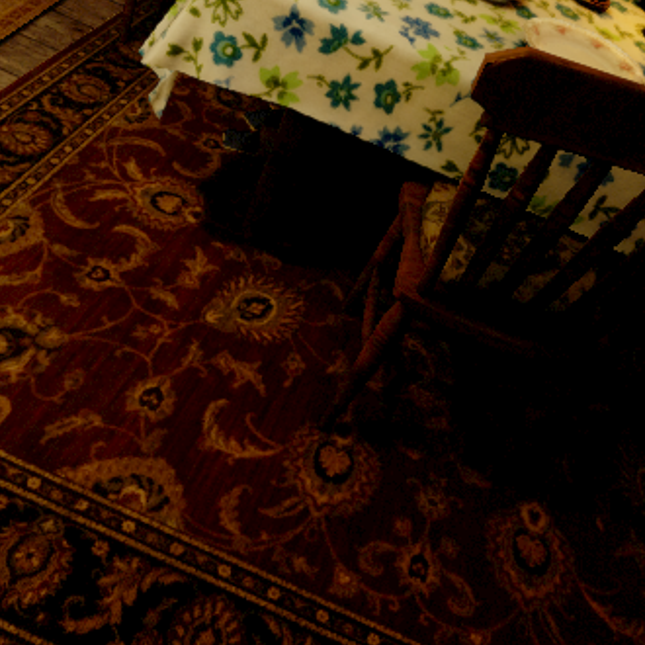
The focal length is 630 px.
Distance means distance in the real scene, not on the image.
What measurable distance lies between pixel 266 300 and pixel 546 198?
0.85 meters

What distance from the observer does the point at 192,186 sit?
206 centimetres

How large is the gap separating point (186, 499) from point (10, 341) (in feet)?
1.95

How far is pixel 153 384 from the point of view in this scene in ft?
5.26

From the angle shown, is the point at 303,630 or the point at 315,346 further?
the point at 315,346

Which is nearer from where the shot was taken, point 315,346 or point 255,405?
point 255,405

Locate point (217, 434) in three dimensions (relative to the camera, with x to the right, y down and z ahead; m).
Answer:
(-0.26, 0.27, 1.57)

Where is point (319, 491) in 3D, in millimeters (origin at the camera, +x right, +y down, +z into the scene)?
(-7, 404, 1558)

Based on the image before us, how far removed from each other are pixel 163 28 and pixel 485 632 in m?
1.58

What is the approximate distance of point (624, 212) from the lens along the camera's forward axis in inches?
39.1

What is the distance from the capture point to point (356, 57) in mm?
1298

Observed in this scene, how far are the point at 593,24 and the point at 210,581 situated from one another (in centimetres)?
165

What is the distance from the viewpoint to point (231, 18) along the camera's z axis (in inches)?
51.4

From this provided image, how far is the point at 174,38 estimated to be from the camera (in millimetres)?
1329

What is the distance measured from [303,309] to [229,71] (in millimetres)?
753

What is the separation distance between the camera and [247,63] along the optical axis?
1354mm

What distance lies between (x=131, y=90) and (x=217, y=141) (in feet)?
1.27

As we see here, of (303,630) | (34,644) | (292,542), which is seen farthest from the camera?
(292,542)

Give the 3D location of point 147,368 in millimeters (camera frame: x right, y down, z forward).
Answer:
(-449, 111, 1624)

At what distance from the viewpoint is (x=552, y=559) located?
1.62 m

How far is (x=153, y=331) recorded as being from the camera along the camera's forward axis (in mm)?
1692

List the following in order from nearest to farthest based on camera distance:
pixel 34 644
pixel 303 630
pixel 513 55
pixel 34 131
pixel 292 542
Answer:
pixel 513 55 → pixel 34 644 → pixel 303 630 → pixel 292 542 → pixel 34 131

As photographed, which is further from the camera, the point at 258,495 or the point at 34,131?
the point at 34,131
